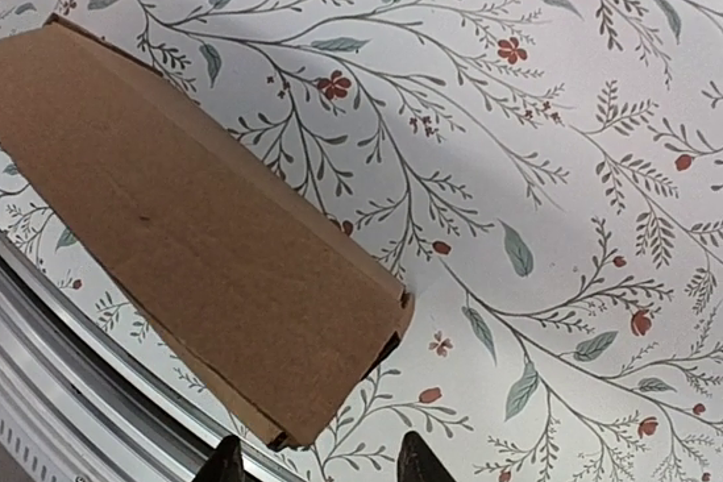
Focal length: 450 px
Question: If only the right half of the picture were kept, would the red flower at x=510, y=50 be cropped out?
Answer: no

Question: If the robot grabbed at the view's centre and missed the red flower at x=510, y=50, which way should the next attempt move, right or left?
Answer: right

